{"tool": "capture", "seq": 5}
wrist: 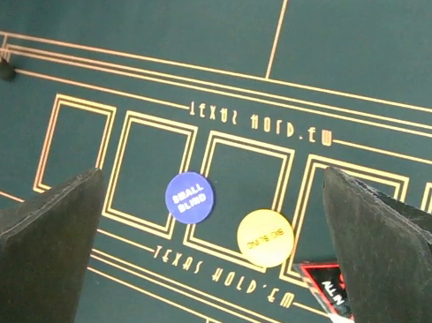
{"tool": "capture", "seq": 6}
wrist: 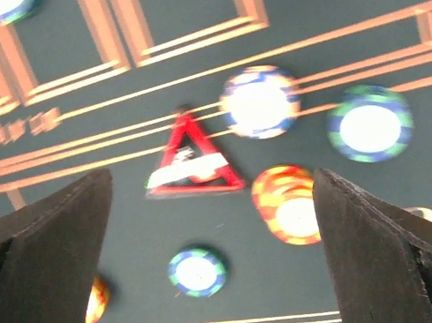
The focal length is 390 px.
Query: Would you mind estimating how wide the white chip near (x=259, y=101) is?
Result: Roughly 45 mm
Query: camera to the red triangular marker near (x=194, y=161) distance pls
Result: Roughly 249 mm
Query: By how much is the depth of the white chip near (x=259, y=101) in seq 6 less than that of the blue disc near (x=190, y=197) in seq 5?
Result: 134 mm
